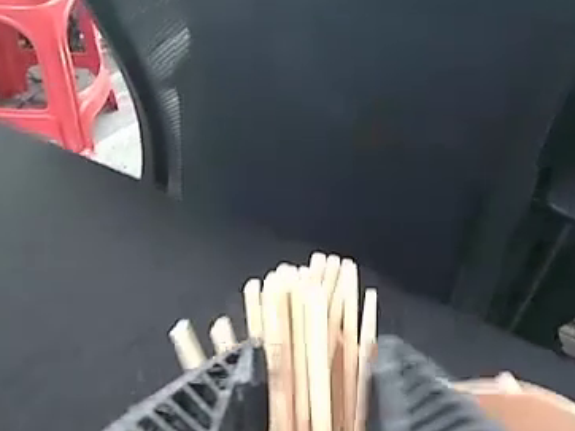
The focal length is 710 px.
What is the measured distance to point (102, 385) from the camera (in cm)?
44.9

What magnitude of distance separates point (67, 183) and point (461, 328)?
0.335 meters

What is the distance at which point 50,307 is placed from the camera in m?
0.498

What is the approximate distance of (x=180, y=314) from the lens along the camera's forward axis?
1.608 feet

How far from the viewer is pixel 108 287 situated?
51.1 cm

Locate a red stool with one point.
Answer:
[19,27]

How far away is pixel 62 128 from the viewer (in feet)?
5.282

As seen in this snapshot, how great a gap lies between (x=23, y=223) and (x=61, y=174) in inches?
2.43

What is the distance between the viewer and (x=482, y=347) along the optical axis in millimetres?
456

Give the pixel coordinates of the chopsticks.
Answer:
(310, 369)

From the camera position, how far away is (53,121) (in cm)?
160.0

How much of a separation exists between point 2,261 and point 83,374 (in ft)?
0.412

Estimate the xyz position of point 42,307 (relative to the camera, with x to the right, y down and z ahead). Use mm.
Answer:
(-165, 63, 498)

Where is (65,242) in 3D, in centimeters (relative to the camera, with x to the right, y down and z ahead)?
(-16.3, 2.0, 54.5)

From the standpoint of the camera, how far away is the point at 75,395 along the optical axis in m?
0.444
